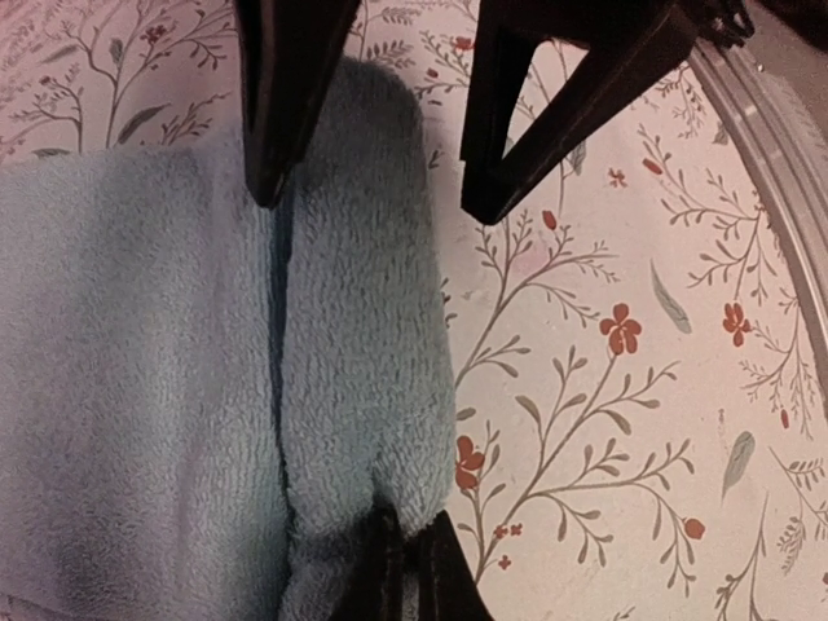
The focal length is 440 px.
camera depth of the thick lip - 20.4 cm
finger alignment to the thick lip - 24.1 cm to the right, then 8.9 cm up
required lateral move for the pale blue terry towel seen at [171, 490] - left
